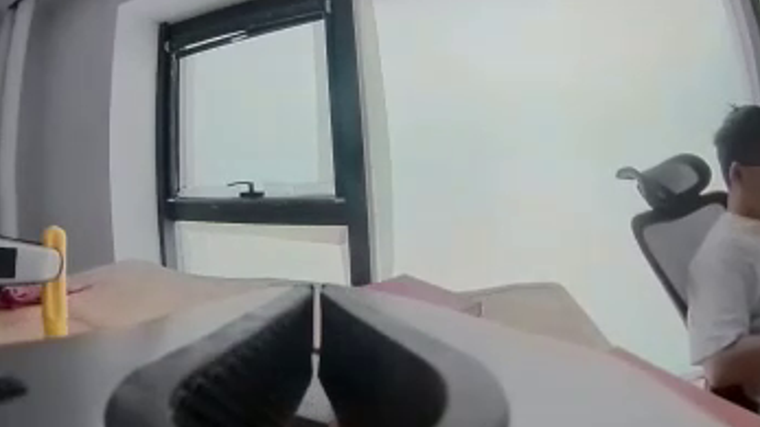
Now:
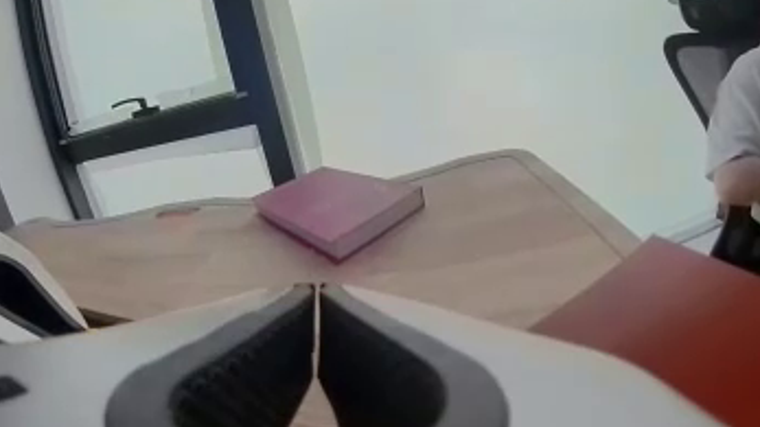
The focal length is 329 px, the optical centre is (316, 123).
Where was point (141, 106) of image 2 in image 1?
[249, 189]
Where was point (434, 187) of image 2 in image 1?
[487, 304]
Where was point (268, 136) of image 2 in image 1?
[354, 239]
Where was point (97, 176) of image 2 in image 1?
[191, 235]
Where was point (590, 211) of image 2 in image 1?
[589, 330]
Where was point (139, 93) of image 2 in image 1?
[249, 178]
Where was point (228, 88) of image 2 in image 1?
[329, 192]
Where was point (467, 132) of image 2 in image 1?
[518, 261]
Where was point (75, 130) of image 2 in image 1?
[183, 193]
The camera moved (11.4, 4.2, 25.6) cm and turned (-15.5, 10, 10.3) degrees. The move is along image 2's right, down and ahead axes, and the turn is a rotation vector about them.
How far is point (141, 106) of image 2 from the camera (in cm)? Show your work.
Match in image 1: (249, 189)
Lens distortion: too large to triangulate
Estimated depth: about 108.2 cm
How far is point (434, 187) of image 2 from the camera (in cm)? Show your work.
Match in image 1: (487, 304)
Lens distortion: too large to triangulate
Estimated depth: about 49.7 cm
